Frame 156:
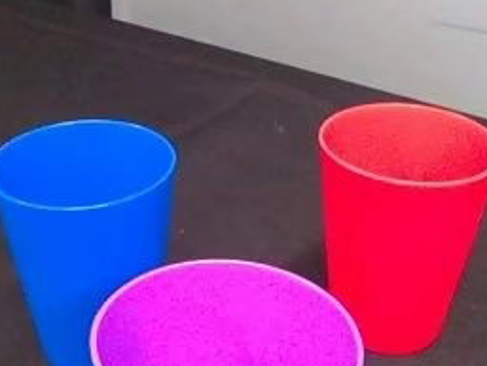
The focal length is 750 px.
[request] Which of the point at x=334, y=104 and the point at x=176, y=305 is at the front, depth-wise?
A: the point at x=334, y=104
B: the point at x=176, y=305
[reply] B: the point at x=176, y=305
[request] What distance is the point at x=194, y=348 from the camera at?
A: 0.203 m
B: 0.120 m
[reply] A: 0.203 m
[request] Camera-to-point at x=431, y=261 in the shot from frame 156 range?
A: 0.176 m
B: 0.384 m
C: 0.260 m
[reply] C: 0.260 m
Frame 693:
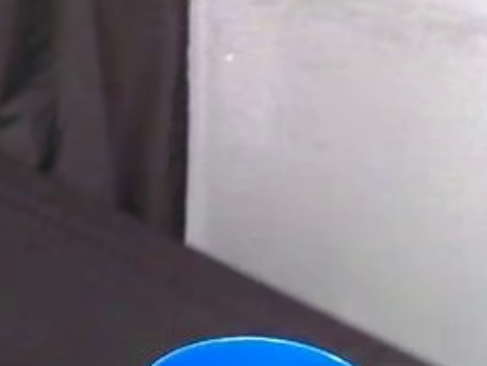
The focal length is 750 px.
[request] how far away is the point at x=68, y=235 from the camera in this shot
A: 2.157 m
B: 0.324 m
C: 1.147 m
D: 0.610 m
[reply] D: 0.610 m
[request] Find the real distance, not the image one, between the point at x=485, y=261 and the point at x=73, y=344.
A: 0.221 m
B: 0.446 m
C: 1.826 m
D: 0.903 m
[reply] B: 0.446 m
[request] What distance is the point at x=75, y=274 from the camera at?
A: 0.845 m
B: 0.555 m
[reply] B: 0.555 m
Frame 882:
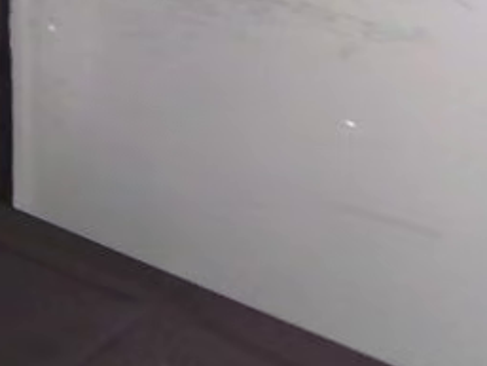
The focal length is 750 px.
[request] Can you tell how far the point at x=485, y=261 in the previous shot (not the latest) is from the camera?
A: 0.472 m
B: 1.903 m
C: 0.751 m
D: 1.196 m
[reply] C: 0.751 m
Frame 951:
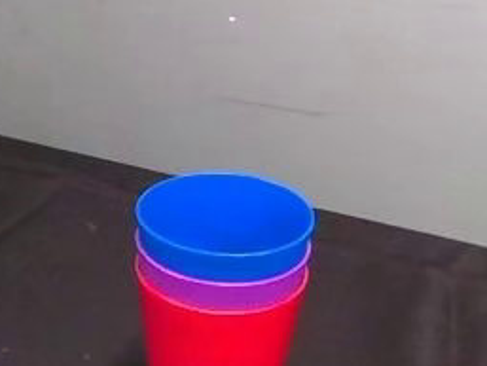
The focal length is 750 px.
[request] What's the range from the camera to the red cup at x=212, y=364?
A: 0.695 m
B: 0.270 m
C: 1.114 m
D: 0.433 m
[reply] B: 0.270 m
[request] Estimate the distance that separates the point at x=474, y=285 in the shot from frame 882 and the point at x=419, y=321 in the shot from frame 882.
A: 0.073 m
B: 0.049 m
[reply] A: 0.073 m
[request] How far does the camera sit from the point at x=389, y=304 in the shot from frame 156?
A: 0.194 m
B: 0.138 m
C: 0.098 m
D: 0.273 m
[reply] D: 0.273 m
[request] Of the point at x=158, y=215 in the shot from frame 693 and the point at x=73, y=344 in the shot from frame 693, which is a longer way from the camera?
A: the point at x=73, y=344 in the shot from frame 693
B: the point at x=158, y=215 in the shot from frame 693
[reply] B: the point at x=158, y=215 in the shot from frame 693
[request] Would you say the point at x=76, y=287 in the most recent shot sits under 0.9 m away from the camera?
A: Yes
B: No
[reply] A: Yes
